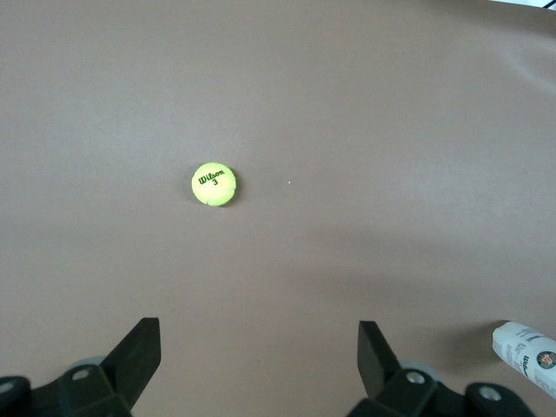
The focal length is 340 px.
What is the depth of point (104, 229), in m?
0.572
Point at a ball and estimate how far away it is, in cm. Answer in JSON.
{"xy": [213, 182], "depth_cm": 51.0}
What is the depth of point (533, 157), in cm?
58.4
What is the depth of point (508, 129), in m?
0.579
